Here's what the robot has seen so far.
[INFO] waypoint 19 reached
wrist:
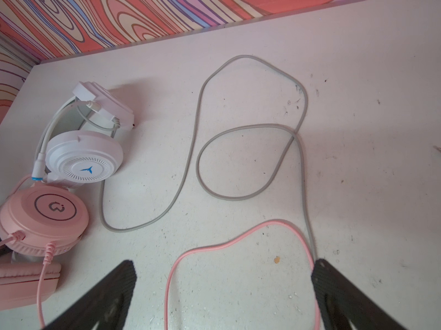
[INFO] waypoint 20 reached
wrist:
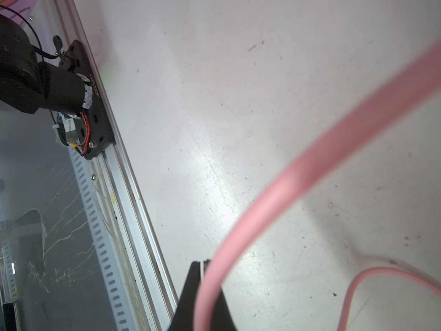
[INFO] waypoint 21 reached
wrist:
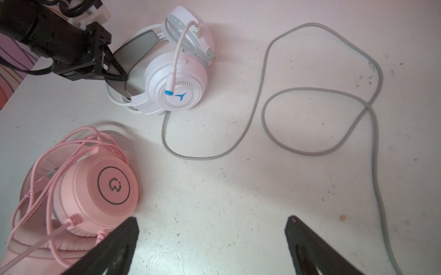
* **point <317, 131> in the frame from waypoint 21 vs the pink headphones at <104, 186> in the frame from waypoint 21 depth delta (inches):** 1.2
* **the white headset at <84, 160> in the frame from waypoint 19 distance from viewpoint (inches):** 10.9
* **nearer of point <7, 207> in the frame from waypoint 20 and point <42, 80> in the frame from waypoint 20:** point <42, 80> in the frame from waypoint 20
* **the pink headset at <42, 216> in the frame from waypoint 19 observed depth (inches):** 10.2
